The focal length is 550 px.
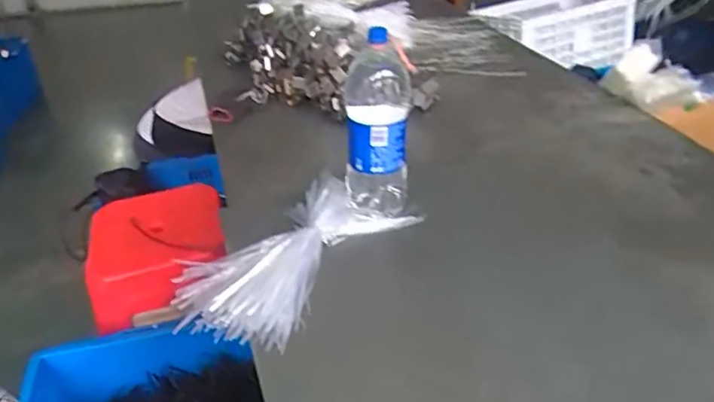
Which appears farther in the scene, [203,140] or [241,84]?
[203,140]

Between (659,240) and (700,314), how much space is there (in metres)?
0.147

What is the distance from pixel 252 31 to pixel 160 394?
992mm

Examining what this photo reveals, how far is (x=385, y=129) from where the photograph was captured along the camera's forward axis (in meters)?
0.870

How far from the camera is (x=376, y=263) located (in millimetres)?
963

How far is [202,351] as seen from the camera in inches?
42.76

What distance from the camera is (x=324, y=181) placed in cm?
99.3

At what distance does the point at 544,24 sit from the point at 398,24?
52.3 cm

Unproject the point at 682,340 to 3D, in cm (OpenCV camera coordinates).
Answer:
(44.2, 18.9, 75.3)

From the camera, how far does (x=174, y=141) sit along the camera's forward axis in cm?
217.8

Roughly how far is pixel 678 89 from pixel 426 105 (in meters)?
0.544

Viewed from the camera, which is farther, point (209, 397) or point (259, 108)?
point (259, 108)

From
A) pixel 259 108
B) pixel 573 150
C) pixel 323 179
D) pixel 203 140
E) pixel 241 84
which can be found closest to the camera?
pixel 323 179

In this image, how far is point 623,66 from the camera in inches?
52.49

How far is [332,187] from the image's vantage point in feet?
3.246

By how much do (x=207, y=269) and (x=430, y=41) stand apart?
1.093 m

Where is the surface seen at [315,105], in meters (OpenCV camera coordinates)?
(-0.103, -0.234, 1.361)

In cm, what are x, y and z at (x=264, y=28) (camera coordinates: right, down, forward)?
(-25.9, -48.3, 155.9)

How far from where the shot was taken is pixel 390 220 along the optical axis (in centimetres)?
97.7

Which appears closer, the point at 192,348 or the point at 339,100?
the point at 192,348

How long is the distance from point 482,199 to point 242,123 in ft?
2.036

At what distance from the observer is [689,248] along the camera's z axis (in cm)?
87.9

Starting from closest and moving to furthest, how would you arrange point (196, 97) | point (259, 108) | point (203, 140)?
1. point (259, 108)
2. point (203, 140)
3. point (196, 97)
